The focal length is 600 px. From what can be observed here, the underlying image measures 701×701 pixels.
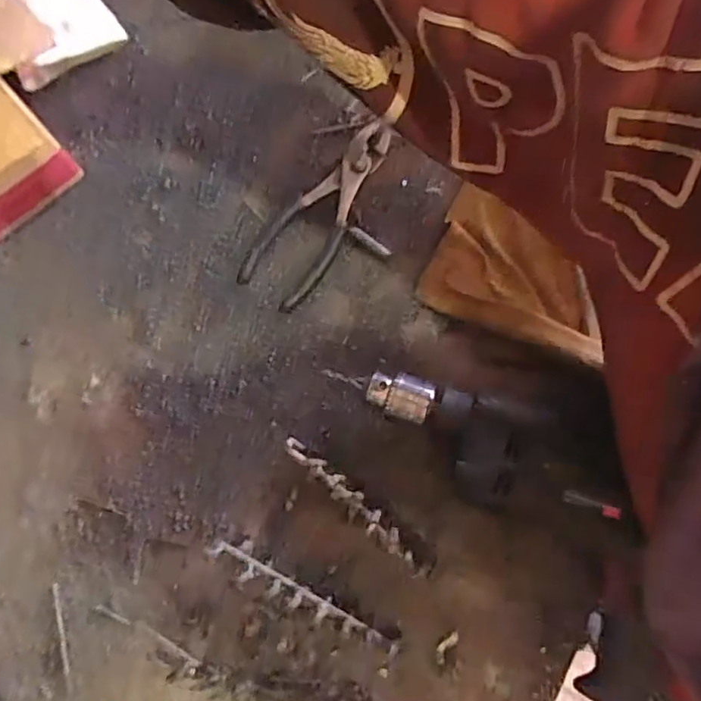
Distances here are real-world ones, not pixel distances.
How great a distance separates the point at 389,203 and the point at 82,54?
332mm

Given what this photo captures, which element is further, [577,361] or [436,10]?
[577,361]

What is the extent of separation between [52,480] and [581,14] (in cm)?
50.0

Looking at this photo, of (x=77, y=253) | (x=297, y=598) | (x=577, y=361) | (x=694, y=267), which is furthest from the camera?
(x=77, y=253)

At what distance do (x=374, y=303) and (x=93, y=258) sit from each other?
0.877 feet

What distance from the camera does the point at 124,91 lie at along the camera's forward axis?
587 mm

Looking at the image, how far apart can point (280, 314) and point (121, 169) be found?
0.689 feet

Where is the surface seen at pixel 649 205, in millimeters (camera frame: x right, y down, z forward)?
(136, -66, 272)

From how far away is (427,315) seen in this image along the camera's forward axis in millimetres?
537

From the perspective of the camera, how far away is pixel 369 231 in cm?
56.0

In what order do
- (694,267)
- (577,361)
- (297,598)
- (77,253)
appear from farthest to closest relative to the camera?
(77,253) > (577,361) > (297,598) > (694,267)

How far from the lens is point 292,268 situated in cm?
56.5

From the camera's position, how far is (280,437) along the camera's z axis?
51.8 centimetres

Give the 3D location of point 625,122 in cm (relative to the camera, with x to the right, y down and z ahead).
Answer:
(11.8, -9.8, 25.4)

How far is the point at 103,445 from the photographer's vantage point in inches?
20.34

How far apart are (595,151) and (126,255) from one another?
0.438 m

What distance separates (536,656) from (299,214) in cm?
42.4

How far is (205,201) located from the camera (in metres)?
0.572

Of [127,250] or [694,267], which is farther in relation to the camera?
[127,250]

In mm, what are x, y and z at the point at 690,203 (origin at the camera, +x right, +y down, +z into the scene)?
(145, -63, 253)

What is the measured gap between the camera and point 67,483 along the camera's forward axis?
508 millimetres

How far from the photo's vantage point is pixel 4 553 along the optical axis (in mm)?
498

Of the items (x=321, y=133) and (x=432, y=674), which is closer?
(x=432, y=674)
